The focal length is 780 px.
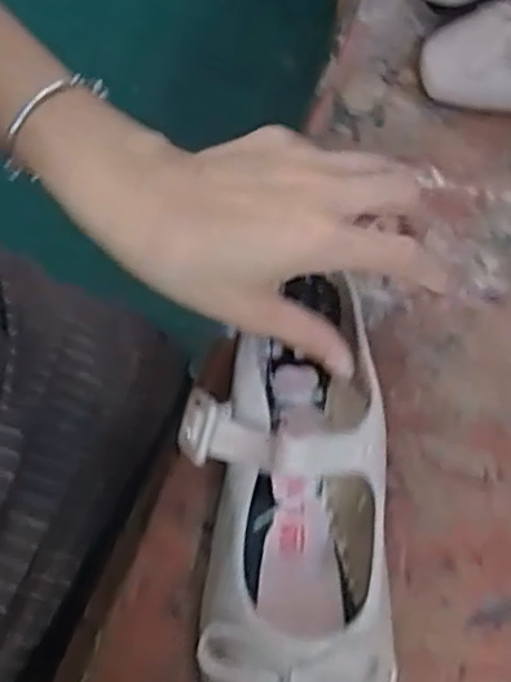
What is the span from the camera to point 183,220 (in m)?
0.322

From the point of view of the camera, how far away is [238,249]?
1.054 ft

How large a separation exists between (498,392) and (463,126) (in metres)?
0.164

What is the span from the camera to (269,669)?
1.060 ft

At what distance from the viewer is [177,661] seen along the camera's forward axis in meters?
0.373

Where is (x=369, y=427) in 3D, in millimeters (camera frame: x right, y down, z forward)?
(49, 34, 335)

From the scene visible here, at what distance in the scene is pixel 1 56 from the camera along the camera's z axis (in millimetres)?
344

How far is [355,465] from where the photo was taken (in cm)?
32.9

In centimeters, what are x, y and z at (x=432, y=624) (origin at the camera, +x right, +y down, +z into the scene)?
(8.1, 12.1, 36.7)

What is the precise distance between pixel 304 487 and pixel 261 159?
0.154 meters

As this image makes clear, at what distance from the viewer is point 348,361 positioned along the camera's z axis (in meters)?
0.361

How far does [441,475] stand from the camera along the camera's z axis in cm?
38.5

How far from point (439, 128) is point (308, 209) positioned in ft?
0.539

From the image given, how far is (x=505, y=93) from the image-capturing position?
413mm

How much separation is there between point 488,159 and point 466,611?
0.789ft

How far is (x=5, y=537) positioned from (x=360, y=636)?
8.34 inches

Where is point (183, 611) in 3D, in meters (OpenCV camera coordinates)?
(-0.028, 0.113, 0.377)
